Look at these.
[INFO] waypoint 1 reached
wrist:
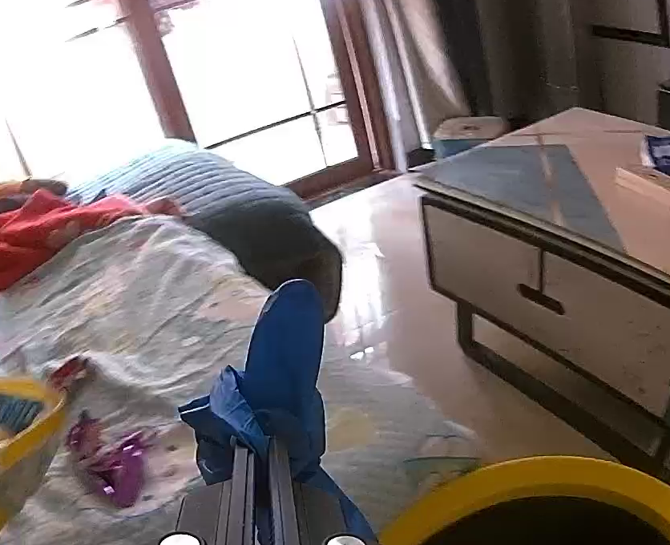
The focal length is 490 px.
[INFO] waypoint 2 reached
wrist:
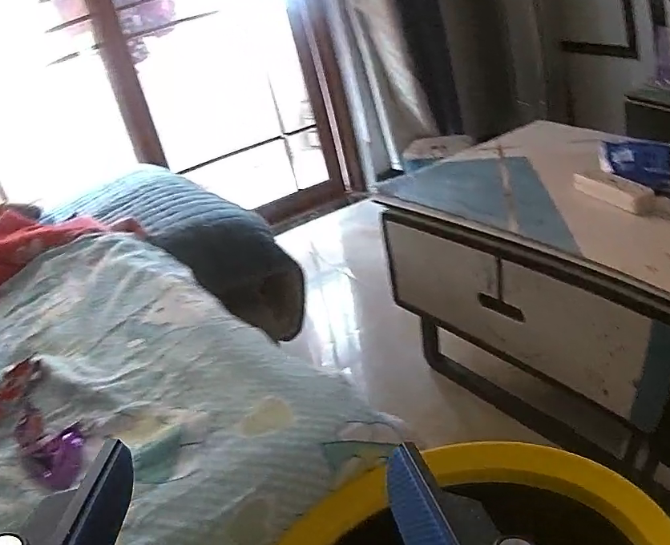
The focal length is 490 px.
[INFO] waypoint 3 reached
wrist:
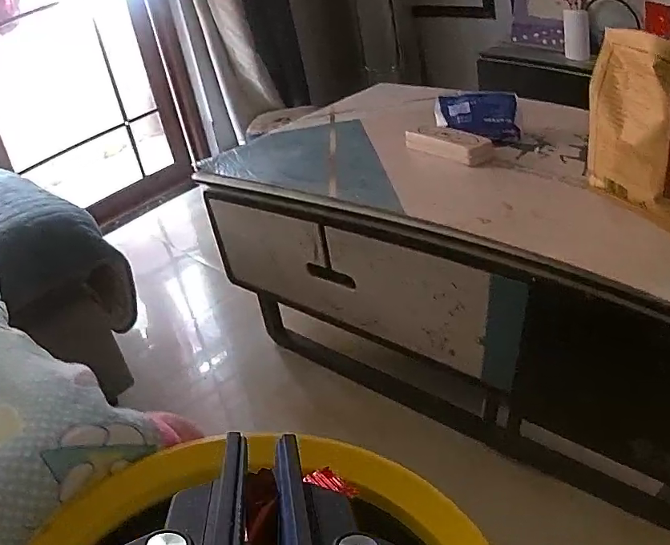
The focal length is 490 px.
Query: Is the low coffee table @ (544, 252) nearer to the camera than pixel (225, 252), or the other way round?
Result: The closer one is the low coffee table @ (544, 252).
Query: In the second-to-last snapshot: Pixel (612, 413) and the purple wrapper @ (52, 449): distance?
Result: I'd say 80.4 centimetres.
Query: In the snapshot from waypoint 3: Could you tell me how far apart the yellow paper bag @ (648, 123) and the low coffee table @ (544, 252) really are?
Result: About 23.3 centimetres, straight-line.
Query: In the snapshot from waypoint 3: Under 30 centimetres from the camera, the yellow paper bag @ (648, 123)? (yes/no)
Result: no
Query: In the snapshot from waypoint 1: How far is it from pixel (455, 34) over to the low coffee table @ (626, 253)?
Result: Somewhere around 153.0 centimetres.
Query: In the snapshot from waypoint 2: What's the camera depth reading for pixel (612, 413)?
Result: Roughly 71.2 centimetres from the viewpoint.
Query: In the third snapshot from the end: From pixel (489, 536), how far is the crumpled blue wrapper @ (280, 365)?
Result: Best guess: 25.7 centimetres.
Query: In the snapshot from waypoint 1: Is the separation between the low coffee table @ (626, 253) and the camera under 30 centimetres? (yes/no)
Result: no
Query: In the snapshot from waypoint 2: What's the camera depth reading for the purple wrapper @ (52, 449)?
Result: Around 26.9 centimetres.
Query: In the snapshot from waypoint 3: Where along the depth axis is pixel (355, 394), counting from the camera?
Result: That's 98.9 centimetres.
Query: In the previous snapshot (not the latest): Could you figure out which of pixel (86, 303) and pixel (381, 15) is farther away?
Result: I think pixel (381, 15).
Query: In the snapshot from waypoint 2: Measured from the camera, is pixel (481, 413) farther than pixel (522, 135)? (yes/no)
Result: no
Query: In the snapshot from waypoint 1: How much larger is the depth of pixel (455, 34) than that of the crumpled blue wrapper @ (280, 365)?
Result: Something like 170.0 centimetres.
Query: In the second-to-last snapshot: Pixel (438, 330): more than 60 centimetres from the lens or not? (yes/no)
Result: yes
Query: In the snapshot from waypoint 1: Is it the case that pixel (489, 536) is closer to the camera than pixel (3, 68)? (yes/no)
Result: yes
